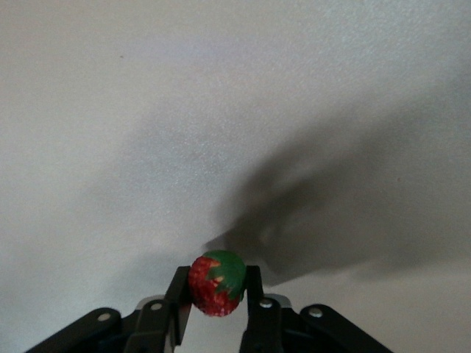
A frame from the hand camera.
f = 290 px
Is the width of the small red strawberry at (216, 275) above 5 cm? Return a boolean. false
